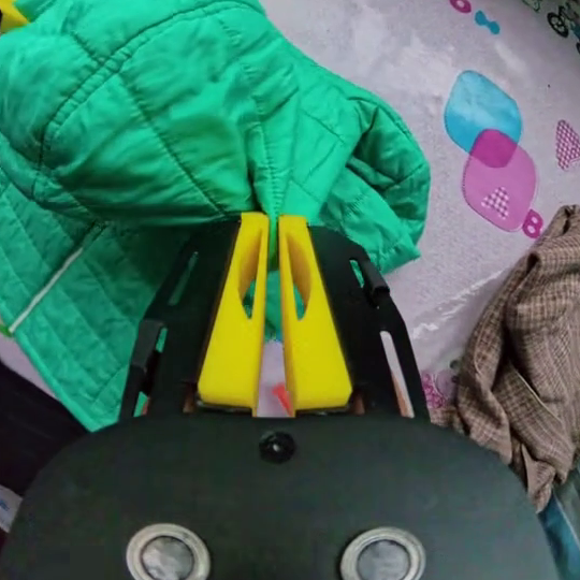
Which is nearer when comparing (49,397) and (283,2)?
(283,2)

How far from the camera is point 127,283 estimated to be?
0.930 feet

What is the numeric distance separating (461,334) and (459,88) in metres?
0.280

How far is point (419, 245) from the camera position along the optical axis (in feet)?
0.984

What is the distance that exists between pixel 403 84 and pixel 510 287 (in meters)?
0.254

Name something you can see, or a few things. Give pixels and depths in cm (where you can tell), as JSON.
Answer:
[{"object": "brown checked shirt", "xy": [550, 331]}, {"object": "pink patterned mat", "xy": [405, 9], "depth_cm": 23.1}]

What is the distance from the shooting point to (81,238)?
10.96 inches

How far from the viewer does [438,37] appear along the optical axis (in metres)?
0.240

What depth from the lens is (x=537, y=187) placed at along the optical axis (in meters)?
0.287

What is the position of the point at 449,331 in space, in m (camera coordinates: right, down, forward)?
(0.181, 0.054, 0.325)

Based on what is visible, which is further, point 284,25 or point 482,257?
point 482,257

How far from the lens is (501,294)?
0.298m

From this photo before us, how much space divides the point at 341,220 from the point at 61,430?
421 mm

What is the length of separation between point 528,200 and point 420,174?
7.48 inches

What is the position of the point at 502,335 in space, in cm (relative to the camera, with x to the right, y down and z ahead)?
(22.6, 6.1, 28.6)

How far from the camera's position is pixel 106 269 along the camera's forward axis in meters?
0.282

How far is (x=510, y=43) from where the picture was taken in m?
0.238
